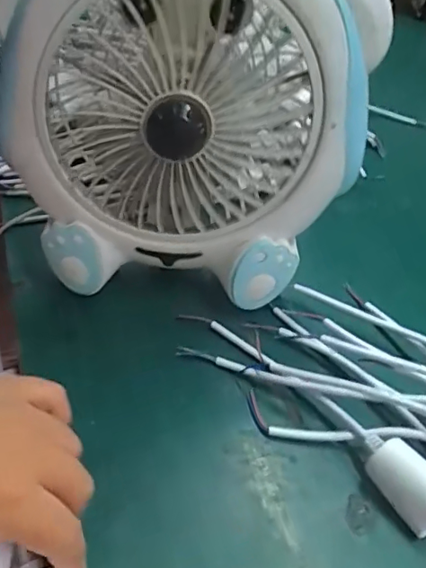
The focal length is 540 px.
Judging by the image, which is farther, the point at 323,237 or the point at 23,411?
the point at 323,237

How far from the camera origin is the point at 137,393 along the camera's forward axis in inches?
14.11

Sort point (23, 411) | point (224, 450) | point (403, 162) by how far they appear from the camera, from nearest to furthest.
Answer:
point (23, 411), point (224, 450), point (403, 162)

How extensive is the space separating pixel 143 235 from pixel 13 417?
17.9 cm

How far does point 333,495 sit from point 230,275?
16.3 cm

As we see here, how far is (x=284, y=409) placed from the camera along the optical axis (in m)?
0.37

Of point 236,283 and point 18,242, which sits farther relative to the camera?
point 18,242

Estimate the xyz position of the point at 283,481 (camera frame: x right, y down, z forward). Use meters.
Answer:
(0.040, 0.114, 0.326)

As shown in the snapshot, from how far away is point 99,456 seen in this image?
1.068 ft

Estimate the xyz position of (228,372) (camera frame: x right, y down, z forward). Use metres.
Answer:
(0.010, 0.061, 0.379)

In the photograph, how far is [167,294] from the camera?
428 mm

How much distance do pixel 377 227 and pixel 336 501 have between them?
29.5 centimetres

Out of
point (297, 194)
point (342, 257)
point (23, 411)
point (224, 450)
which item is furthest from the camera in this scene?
point (342, 257)

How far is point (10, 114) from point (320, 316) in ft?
0.87

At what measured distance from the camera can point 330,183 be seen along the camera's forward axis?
37.9cm

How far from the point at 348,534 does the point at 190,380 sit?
0.13 m

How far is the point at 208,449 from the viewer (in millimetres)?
338

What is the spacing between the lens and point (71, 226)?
15.27 inches

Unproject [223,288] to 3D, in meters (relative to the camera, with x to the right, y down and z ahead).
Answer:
(0.007, 0.003, 0.422)

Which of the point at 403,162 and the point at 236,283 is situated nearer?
the point at 236,283

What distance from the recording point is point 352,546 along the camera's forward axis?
0.997ft

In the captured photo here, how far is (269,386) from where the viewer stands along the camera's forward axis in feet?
1.22

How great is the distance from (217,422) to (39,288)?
182 millimetres
